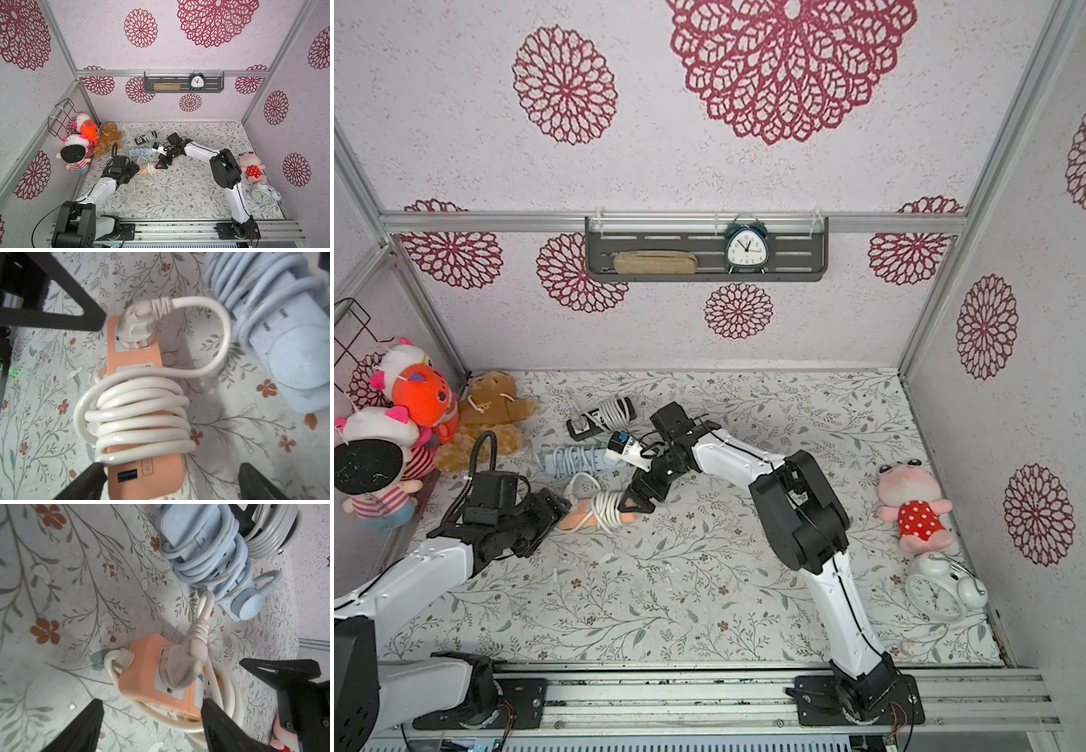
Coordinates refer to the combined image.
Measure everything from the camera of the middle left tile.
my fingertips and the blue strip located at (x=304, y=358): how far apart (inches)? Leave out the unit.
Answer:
4.1
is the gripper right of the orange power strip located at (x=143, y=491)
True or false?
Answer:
true
